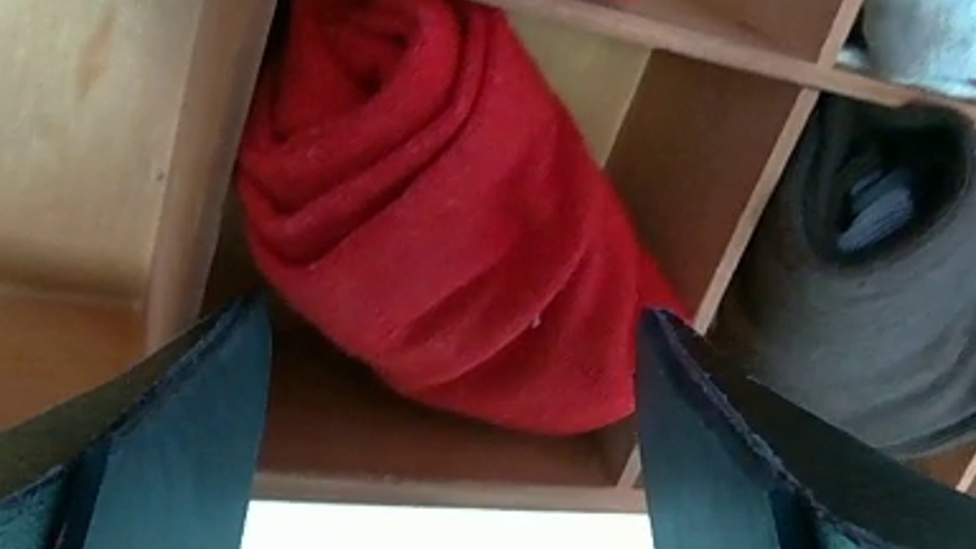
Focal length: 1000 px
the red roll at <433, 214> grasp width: 51 mm
